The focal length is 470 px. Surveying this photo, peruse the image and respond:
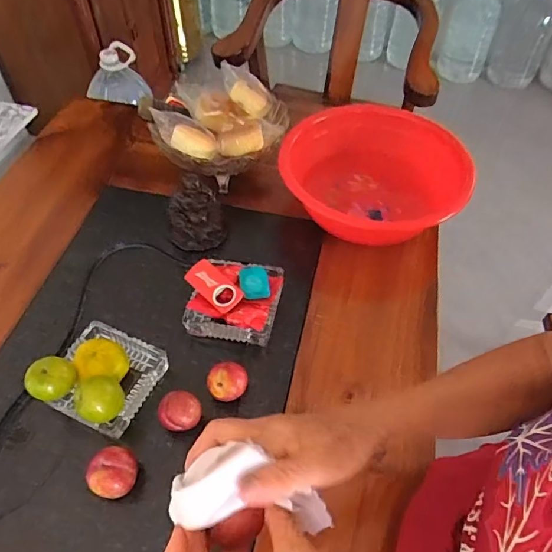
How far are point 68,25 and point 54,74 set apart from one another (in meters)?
0.210

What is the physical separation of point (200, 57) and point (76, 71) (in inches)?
32.61

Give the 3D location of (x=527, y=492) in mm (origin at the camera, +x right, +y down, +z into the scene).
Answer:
(154, 132, 275)

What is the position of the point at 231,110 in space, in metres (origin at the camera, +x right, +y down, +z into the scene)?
(-0.075, -0.279, 0.803)

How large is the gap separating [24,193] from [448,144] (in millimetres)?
741

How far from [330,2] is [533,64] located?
1.108 m

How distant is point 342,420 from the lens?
1.043ft

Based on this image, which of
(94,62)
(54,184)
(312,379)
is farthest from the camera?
(94,62)

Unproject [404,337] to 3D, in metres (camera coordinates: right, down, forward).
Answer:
(0.184, 0.088, 0.657)

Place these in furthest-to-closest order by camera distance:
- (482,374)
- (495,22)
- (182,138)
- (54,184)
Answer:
(495,22) → (54,184) → (182,138) → (482,374)

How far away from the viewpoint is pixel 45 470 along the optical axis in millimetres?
541

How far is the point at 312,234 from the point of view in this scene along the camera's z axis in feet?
2.496

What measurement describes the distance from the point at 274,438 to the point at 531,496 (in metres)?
0.160

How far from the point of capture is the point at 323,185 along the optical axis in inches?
36.91

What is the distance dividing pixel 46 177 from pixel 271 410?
60.0 centimetres

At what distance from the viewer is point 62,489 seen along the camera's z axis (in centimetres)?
53.0

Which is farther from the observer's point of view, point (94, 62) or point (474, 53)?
point (474, 53)

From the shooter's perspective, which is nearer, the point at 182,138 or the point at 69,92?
the point at 182,138

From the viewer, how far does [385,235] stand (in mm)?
674

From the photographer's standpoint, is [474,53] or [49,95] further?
[474,53]

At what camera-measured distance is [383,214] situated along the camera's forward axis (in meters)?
0.777

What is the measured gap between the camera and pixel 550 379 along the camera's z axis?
1.161ft

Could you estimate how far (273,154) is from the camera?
797mm
